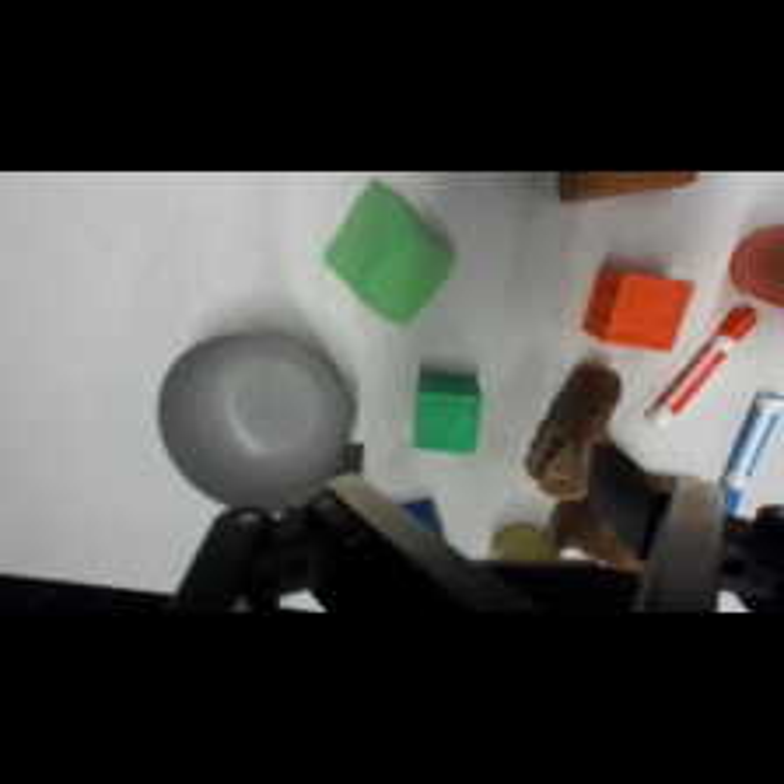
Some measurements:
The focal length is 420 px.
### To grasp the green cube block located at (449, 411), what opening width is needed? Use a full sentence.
A grasp on the green cube block located at (449, 411) requires a jaw opening of about 52 mm.

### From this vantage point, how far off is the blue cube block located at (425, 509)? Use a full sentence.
The range from the camera to the blue cube block located at (425, 509) is 456 mm.

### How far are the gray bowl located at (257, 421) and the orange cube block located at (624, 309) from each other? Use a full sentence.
The distance separating the gray bowl located at (257, 421) and the orange cube block located at (624, 309) is roughly 356 mm.

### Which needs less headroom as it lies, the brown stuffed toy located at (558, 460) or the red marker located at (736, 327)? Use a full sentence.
The one that's less tall is the red marker.

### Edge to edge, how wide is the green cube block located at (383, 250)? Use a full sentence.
The green cube block located at (383, 250) measures 98 mm across.

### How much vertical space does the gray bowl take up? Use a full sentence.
The gray bowl stands 57 mm high.

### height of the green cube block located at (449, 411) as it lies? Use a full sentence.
As it sits, the green cube block located at (449, 411) is 52 mm tall.

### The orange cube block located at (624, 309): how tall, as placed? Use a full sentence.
In this pose, the height of the orange cube block located at (624, 309) is 52 mm.

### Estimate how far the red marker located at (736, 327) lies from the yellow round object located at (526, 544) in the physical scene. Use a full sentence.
As the crow flies, the yellow round object located at (526, 544) to the red marker located at (736, 327) is 275 mm.

